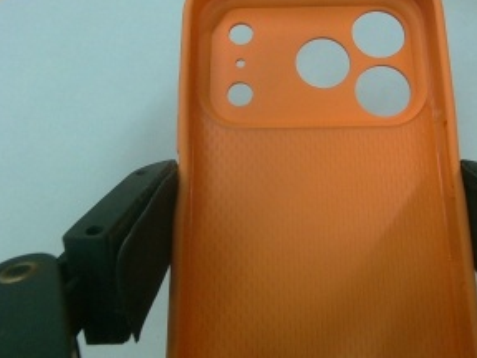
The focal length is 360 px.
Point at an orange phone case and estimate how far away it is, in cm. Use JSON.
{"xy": [323, 270], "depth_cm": 8.7}
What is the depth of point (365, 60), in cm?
10.0
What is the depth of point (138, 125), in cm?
19.5
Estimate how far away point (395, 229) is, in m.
0.089
